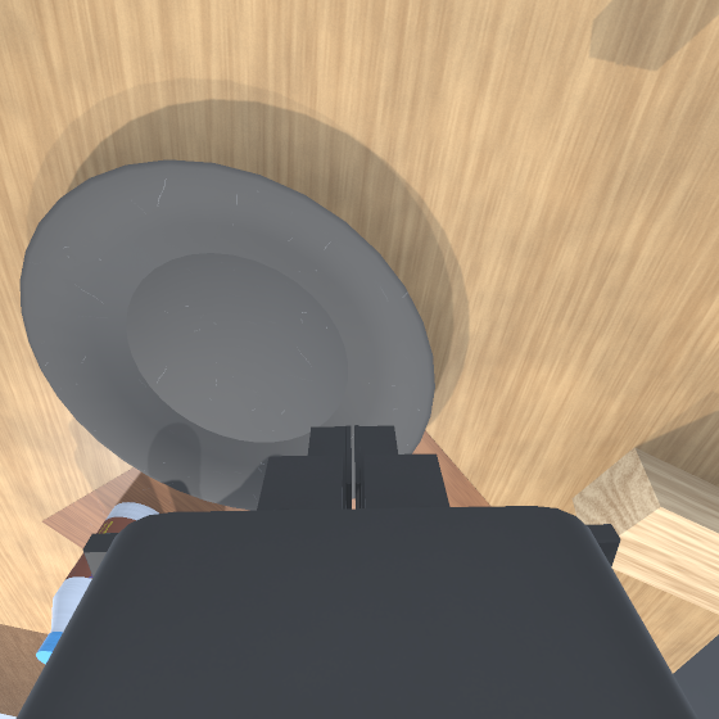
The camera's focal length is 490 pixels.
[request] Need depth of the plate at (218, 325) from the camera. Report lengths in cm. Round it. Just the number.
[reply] 29
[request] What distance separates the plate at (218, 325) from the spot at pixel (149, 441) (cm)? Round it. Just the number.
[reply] 11
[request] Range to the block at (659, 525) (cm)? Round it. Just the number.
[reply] 28
